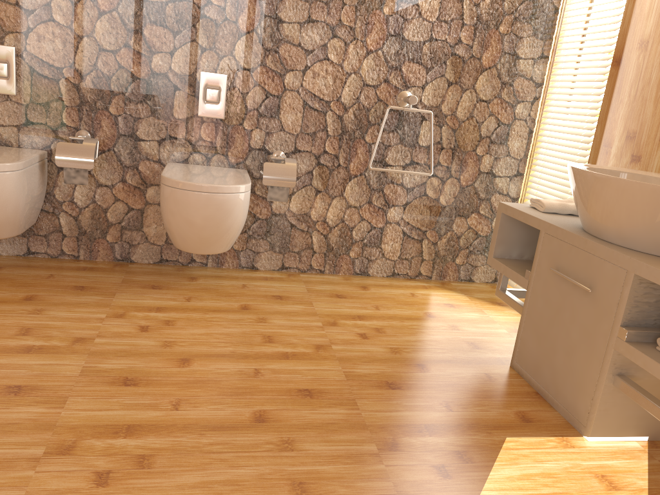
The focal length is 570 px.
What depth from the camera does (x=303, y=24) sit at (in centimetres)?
260

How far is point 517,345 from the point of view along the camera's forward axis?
6.97 ft

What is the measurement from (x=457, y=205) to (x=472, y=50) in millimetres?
772

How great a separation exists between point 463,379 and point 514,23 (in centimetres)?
179

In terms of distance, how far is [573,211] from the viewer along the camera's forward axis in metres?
2.18

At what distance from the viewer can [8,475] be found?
1.27 m

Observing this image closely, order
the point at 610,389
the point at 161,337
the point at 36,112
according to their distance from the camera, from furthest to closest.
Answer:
the point at 36,112 > the point at 161,337 > the point at 610,389

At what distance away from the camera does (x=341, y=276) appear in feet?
9.78

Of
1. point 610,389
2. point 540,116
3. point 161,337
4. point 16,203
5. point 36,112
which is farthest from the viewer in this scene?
point 540,116

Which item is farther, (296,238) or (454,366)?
(296,238)

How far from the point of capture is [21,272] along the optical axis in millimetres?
2480

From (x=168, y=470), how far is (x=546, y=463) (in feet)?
3.31

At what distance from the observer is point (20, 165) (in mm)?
2199

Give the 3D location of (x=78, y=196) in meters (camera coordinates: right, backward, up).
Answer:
(-1.15, -2.62, 0.23)

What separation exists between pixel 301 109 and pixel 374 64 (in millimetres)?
404

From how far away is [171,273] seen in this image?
270cm

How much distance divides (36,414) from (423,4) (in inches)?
90.9

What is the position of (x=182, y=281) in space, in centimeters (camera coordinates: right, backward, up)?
(-68, -261, -16)

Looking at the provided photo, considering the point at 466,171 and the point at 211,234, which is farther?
the point at 466,171

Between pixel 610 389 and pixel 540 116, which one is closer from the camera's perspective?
pixel 610 389

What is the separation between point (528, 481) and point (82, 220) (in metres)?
2.16

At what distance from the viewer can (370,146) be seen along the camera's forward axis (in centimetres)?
282

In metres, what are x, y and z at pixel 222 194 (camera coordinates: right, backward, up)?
(-0.42, -2.25, 0.21)
